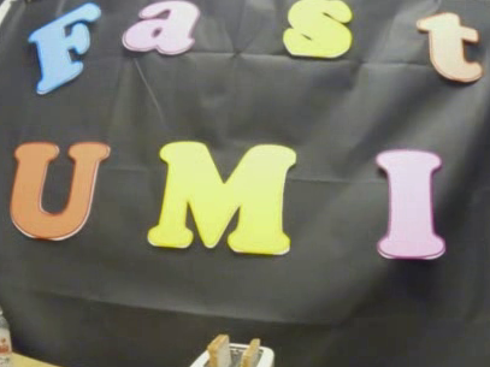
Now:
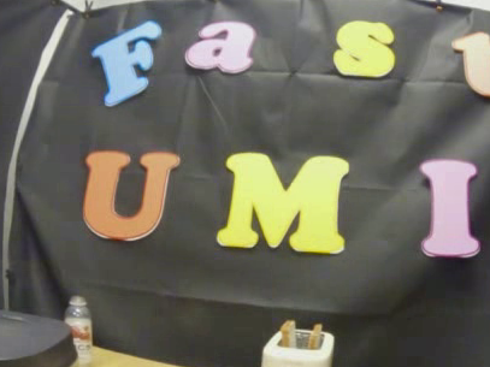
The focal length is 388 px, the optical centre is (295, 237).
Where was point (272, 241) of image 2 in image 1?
[209, 240]
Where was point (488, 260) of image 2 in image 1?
[453, 262]
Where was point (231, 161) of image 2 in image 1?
[165, 151]
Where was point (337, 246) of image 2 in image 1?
[282, 246]
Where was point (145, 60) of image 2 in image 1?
[81, 44]
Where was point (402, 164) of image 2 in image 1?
[356, 154]
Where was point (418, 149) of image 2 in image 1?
[375, 138]
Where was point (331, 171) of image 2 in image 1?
[276, 161]
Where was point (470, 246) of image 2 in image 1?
[433, 246]
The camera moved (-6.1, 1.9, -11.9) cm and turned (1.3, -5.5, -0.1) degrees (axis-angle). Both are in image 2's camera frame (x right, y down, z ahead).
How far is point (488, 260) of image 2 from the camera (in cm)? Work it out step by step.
Same point in image 1: (453, 262)
Lens distortion: too large to triangulate
Depth by eye ≈ 100.6 cm
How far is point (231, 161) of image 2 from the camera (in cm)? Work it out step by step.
Same point in image 1: (165, 151)
Lens distortion: too large to triangulate
Depth by eye ≈ 110.7 cm
